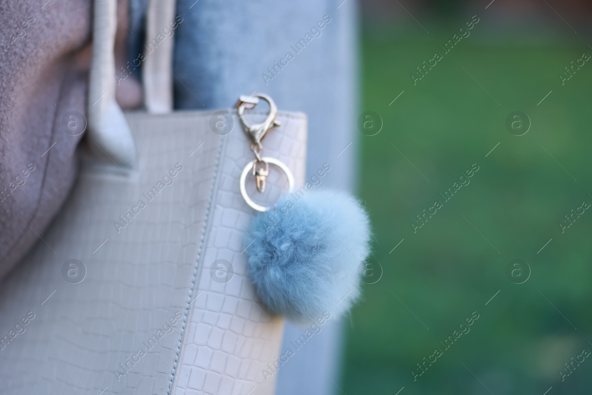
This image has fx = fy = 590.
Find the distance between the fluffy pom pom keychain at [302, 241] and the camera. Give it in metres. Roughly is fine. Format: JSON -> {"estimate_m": 0.32}
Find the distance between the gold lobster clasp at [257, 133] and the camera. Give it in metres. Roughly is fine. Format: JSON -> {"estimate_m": 0.34}
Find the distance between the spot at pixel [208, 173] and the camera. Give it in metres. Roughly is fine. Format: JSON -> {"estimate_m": 0.34}
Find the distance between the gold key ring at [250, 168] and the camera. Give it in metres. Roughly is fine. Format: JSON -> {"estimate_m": 0.34}
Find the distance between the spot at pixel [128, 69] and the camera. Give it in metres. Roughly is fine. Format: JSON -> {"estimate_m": 0.41}
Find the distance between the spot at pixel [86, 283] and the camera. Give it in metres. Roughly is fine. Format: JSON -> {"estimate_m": 0.37}
